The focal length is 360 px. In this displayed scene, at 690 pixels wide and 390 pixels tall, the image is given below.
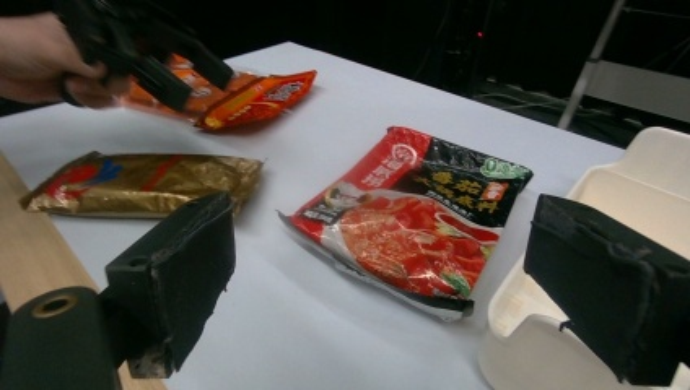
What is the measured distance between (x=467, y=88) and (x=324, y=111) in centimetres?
146.1

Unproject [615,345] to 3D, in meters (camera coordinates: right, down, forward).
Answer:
(0.052, 0.029, 0.067)

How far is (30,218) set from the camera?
0.317 meters

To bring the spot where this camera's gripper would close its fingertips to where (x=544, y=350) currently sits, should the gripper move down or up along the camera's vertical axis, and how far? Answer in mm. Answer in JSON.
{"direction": "down", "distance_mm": 62}

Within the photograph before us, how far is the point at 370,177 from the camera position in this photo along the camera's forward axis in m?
0.330

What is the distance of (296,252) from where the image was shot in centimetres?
28.5

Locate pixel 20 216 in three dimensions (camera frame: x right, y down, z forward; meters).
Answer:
(-0.295, 0.021, 0.320)

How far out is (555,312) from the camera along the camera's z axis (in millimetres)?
243

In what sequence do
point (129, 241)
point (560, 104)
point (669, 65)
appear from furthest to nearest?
point (560, 104) → point (669, 65) → point (129, 241)

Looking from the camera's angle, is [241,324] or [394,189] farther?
[394,189]

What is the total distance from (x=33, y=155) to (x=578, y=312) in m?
0.497

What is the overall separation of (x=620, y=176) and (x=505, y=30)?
2.088 meters

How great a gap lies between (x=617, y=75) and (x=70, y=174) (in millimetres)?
1789

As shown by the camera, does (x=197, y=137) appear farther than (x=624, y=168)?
Yes

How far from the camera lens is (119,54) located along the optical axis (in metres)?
0.250

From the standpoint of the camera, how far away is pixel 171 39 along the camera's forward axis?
0.316 meters

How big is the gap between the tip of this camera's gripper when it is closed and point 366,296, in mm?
158

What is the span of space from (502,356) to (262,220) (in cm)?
21.3

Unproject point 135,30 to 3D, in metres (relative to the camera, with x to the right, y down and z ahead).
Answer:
(-0.177, -0.140, 0.298)

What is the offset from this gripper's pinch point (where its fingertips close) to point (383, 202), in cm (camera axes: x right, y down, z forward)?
(2.2, 0.0, 17.1)

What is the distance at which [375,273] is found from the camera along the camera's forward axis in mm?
235

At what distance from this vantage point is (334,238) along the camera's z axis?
24.8 centimetres

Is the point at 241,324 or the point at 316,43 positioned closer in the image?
the point at 241,324

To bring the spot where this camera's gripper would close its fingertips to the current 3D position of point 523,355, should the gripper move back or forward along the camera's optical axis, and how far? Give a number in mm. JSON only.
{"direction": "forward", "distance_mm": 52}

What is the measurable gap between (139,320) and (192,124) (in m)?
0.420

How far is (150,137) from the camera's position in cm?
41.6

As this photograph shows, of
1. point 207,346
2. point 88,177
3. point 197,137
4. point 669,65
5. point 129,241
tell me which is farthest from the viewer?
point 669,65
